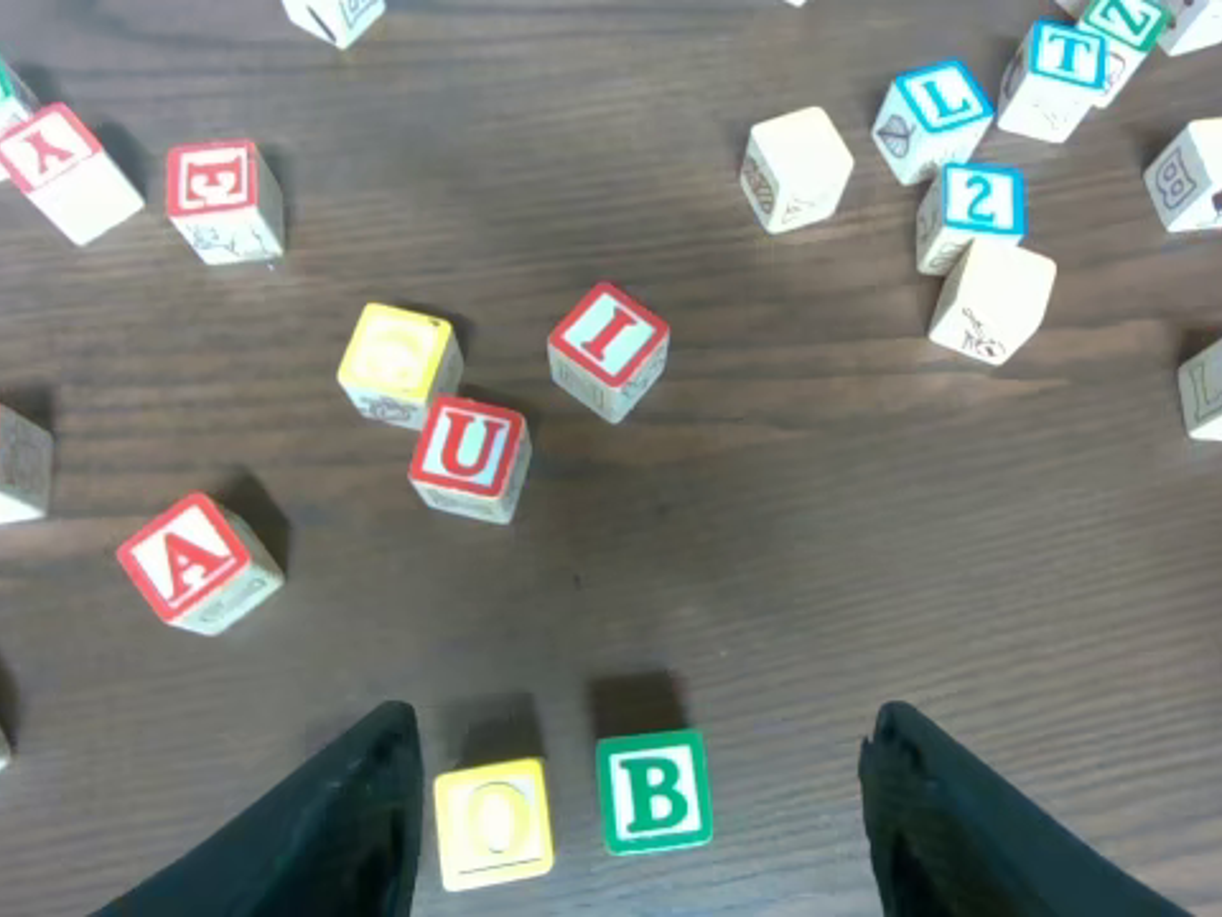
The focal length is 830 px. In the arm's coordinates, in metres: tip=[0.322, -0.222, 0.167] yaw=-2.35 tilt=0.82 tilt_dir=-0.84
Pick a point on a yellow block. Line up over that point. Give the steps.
Yellow block: at (487, 798)
Where the gripper would land: (598, 766)
Offset right in the image ≈ -0.030 m
Offset up in the image ≈ -0.009 m
Image right, in the arm's axes = (cos(yaw), sin(yaw)) = (cos(-2.35), sin(-2.35)) = (-0.703, -0.711)
Image up, in the arm's axes = (-sin(yaw), cos(yaw)) = (0.711, -0.703)
Move = offset right * image right + offset up * image up = -0.030 * (-0.703, -0.711) + (-0.009) * (0.711, -0.703) = (0.015, 0.028) m
New position = tip + move = (0.322, -0.222) + (0.015, 0.028) = (0.337, -0.194) m
Distance to move = sqrt(0.015^2 + 0.028^2) = 0.032 m
Already lined up (within 0.02 m)? 0.032 >= 0.02, so no
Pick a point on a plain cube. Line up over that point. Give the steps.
Plain cube: at (798, 156)
Where the gripper would land: (598, 766)
Offset right in the image ≈ 0.067 m
Offset up in the image ≈ 0.208 m
Image right, in the arm's axes = (cos(yaw), sin(yaw)) = (cos(-2.35), sin(-2.35)) = (-0.703, -0.711)
Image up, in the arm's axes = (-sin(yaw), cos(yaw)) = (0.711, -0.703)
Move = offset right * image right + offset up * image up = 0.067 * (-0.703, -0.711) + 0.208 * (0.711, -0.703) = (0.101, -0.194) m
New position = tip + move = (0.322, -0.222) + (0.101, -0.194) = (0.423, -0.416) m
Distance to move = sqrt(0.101^2 + (-0.194)^2) = 0.219 m
Already lined up (within 0.02 m)? 0.219 >= 0.02, so no
